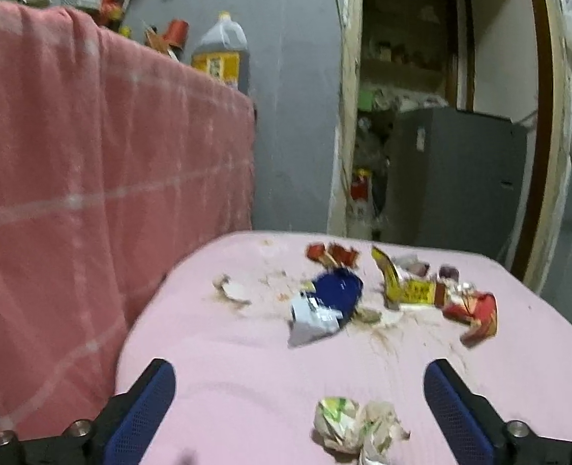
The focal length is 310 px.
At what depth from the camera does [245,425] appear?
150 millimetres

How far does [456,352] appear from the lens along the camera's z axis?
0.199m

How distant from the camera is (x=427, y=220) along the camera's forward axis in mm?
1155

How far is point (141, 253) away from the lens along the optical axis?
29.5 centimetres

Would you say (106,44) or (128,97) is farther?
(128,97)

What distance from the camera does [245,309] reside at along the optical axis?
0.853 feet

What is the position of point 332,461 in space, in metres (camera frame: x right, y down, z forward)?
(0.024, 0.118, 0.129)

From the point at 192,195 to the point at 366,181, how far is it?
1440 millimetres

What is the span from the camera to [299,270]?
350 mm

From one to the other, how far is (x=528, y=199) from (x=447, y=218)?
357mm

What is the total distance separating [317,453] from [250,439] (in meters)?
0.038

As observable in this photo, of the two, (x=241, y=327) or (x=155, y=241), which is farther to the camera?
(x=155, y=241)

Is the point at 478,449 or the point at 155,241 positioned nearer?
the point at 478,449

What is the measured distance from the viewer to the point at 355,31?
0.693 meters

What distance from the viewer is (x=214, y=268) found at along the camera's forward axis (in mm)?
340

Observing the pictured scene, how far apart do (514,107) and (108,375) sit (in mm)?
1735

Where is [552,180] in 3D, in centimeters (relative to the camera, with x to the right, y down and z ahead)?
(84.7, -20.5, 72.2)

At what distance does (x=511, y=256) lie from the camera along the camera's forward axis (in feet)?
3.558

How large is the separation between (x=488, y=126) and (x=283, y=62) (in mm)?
873

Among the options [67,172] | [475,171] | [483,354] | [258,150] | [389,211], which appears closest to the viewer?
[67,172]

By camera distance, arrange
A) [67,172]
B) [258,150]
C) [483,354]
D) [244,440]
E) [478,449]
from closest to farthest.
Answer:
[478,449] → [244,440] → [67,172] → [483,354] → [258,150]

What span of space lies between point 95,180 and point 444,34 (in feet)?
7.703

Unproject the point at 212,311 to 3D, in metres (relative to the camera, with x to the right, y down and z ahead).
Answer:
(-0.063, 0.066, 0.255)
